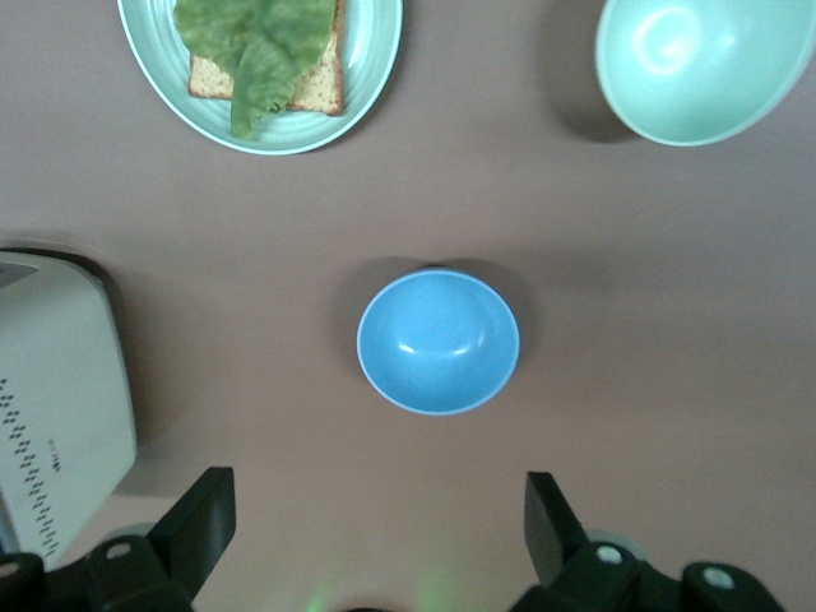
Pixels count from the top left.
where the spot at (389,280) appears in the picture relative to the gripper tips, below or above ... Above.
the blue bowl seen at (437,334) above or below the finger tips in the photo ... Above.
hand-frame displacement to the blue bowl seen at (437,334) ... Right by 3 cm, then up by 1 cm, then forward by 30 cm.
